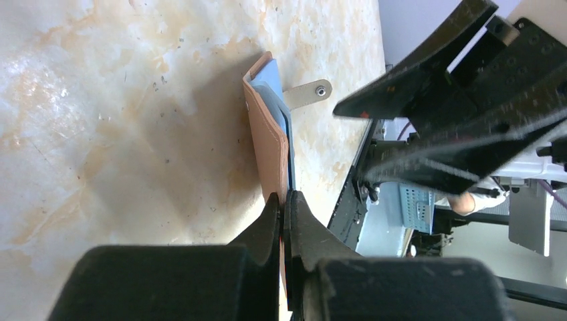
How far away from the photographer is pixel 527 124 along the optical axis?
15.3 centimetres

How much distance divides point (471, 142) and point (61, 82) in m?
0.206

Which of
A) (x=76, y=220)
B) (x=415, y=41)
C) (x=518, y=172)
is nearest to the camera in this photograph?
(x=76, y=220)

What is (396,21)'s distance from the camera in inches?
25.54

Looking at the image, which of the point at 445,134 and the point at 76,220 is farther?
the point at 445,134

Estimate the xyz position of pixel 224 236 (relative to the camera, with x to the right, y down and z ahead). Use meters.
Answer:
(-0.046, 0.054, 0.207)

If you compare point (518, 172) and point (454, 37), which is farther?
point (518, 172)

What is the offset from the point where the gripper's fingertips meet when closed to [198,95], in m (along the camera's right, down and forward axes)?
(-0.057, -0.060, 0.032)

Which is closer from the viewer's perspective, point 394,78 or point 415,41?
point 394,78

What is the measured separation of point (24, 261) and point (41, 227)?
13 millimetres

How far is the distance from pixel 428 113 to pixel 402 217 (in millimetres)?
764

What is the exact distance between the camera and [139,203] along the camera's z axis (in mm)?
149

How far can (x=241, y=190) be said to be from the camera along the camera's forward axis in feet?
0.728

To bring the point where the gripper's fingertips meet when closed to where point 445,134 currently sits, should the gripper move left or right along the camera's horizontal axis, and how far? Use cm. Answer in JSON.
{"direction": "right", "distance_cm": 9.4}

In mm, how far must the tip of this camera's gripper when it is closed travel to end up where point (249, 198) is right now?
89

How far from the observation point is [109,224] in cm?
13.6

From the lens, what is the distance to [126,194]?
0.142 metres

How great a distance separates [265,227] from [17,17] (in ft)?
0.387

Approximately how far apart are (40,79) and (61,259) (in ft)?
0.241

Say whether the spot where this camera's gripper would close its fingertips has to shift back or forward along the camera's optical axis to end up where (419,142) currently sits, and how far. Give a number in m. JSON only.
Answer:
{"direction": "forward", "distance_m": 0.027}

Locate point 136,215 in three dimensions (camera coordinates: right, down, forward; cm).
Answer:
(-7.8, 2.8, 14.8)

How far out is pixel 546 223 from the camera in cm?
86.9

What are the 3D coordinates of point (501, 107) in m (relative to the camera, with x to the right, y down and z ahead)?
(0.121, -0.030, 0.163)

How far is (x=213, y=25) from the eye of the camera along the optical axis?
0.624 ft

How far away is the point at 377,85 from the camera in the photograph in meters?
0.209

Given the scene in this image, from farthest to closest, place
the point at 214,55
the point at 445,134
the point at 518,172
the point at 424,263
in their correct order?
the point at 518,172, the point at 214,55, the point at 445,134, the point at 424,263

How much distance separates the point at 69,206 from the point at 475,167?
228 millimetres
